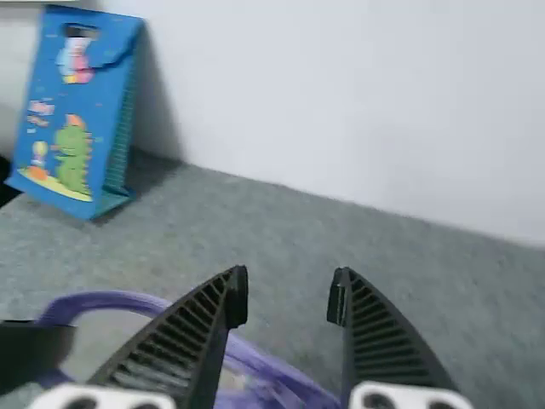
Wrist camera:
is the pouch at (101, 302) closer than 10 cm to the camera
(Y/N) N
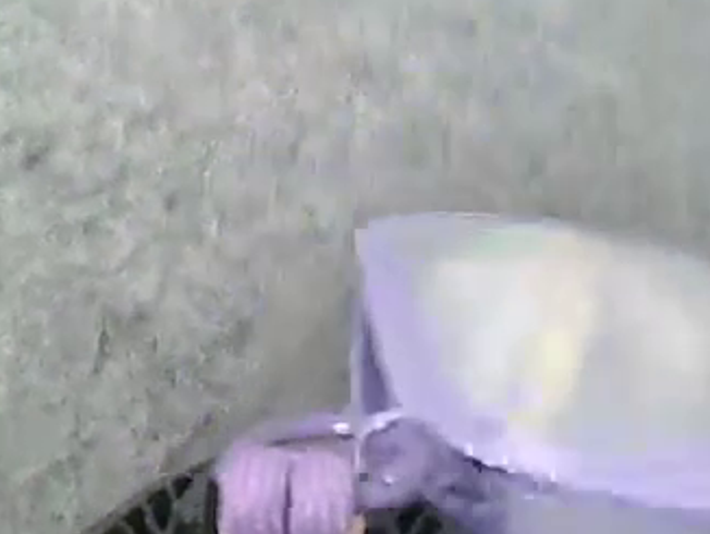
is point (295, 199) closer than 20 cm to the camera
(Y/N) N
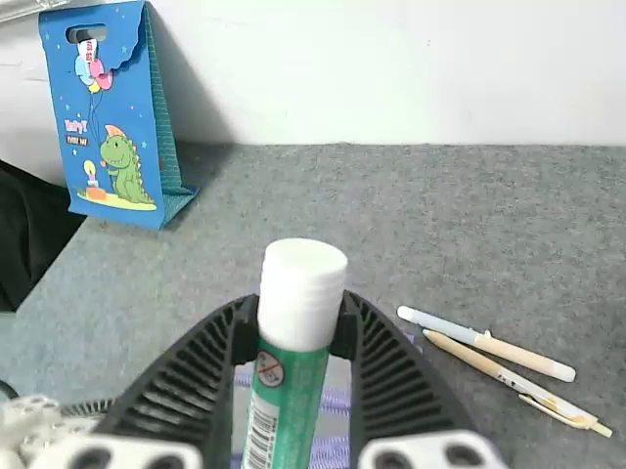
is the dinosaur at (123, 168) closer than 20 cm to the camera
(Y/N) N
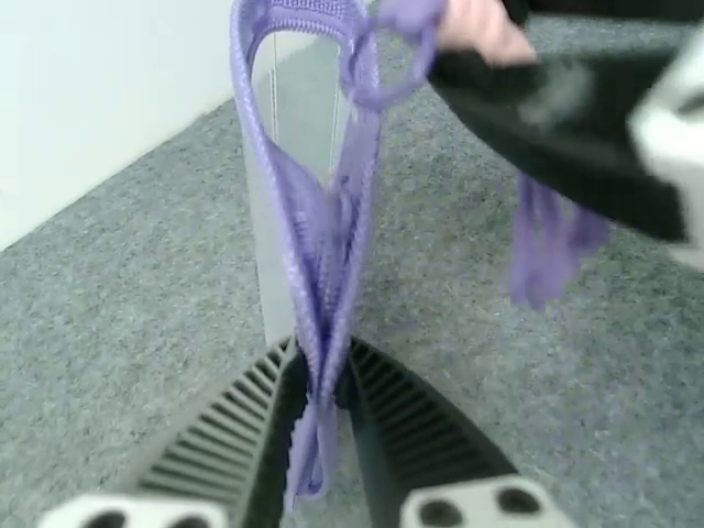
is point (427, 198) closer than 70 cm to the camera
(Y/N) Y
